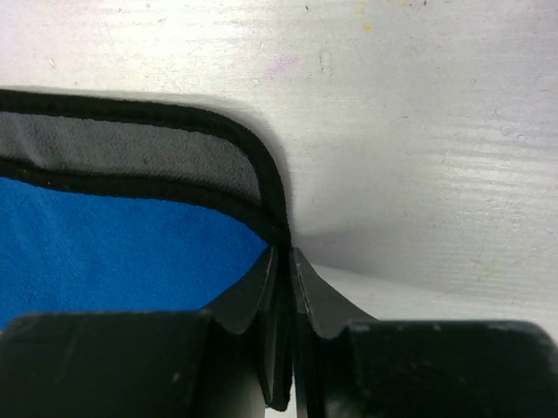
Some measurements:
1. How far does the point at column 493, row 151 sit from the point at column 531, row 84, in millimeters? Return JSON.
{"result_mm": 22}
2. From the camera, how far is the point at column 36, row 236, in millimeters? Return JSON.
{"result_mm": 186}
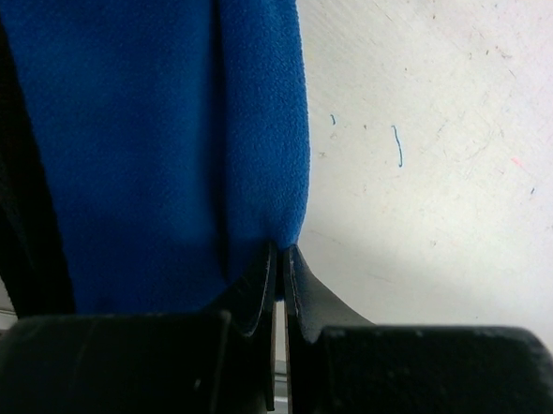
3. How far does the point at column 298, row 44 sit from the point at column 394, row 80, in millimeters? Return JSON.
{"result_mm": 68}
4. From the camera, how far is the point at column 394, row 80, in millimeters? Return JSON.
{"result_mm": 186}
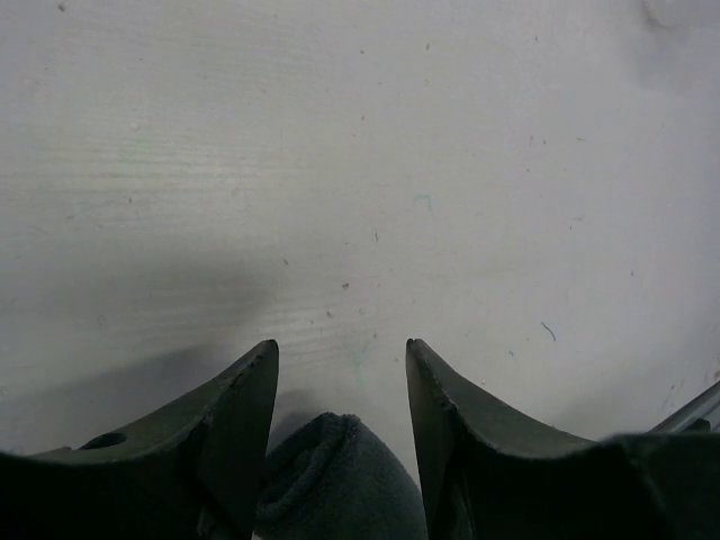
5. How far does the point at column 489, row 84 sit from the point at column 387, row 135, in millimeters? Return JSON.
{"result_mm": 88}
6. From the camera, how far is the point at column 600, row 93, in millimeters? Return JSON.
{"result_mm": 336}
